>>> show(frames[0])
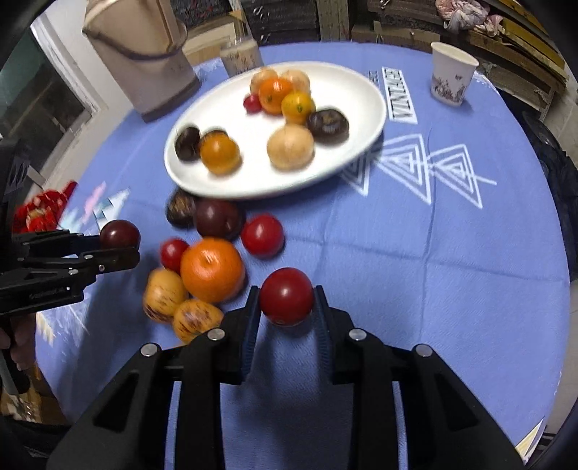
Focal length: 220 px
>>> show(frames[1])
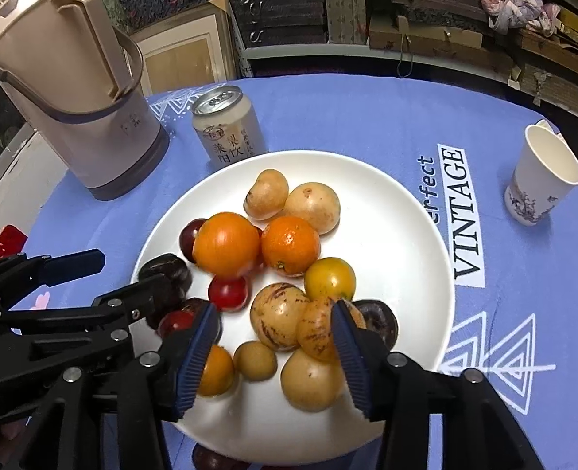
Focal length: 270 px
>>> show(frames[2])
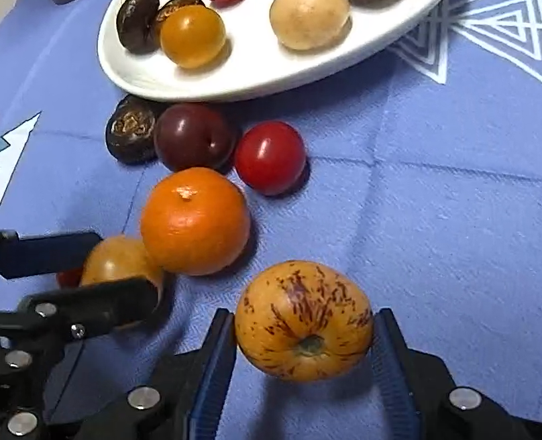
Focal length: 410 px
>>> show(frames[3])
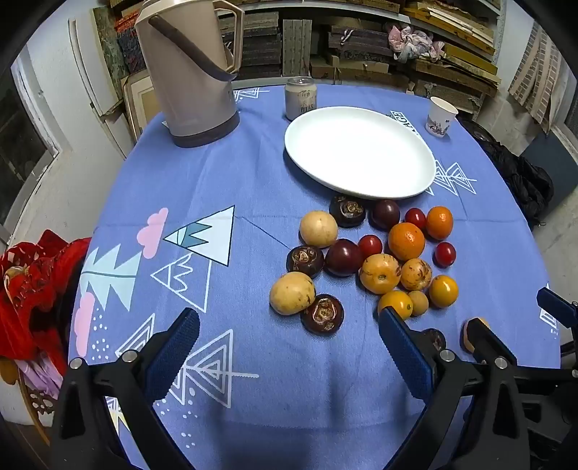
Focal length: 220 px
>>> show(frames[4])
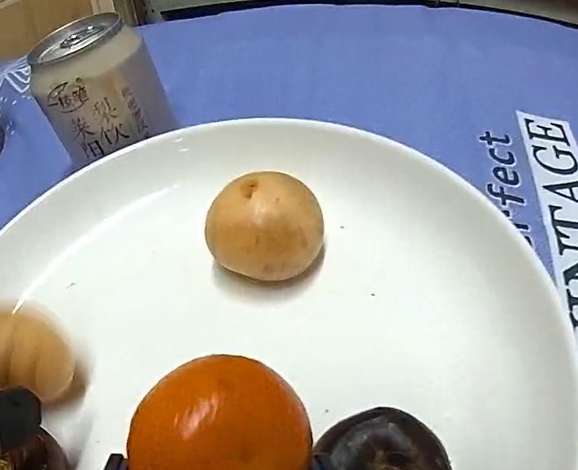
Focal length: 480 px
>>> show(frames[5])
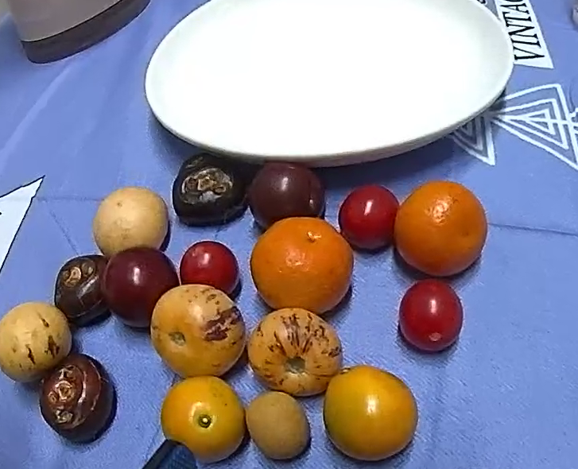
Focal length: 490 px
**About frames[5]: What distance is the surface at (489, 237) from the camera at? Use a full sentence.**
The range from the camera to the surface at (489, 237) is 25.1 centimetres.

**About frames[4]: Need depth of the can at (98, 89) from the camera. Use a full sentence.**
From where the picture was taken, the can at (98, 89) is about 21.7 centimetres away.

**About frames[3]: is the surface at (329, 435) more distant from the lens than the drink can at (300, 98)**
No

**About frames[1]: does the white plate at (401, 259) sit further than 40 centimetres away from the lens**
No

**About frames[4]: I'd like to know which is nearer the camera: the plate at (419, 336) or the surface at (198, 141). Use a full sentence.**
Looking at the plate at (419, 336) and the surface at (198, 141), what sits nearer the lens is the plate at (419, 336).

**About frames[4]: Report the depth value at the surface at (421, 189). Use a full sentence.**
The estimated depth of the surface at (421, 189) from the camera is 19.3 centimetres.

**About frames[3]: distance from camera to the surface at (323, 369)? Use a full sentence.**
In camera coordinates, the surface at (323, 369) has a depth of 20.0 centimetres.

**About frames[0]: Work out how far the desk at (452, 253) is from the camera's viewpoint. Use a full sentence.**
The camera sees the desk at (452, 253) at a depth of 14.3 centimetres.

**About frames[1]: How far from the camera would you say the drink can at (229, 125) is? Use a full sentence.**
From the lens, the drink can at (229, 125) is about 24.0 centimetres away.

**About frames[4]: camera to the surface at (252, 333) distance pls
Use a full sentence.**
Relative to the camera, the surface at (252, 333) sits at a depth of 18.2 centimetres.

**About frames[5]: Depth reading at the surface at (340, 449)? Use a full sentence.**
The surface at (340, 449) sits 18.4 centimetres from the camera.

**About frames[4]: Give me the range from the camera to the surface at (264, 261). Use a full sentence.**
In camera coordinates, the surface at (264, 261) has a depth of 17.9 centimetres.

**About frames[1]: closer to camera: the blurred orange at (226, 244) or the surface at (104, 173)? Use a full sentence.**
Of the surface at (104, 173) and the blurred orange at (226, 244), the one nearer the lens is the blurred orange at (226, 244).

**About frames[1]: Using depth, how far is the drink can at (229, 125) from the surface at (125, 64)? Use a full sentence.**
The Euclidean distance from the drink can at (229, 125) to the surface at (125, 64) measures 15.9 centimetres.

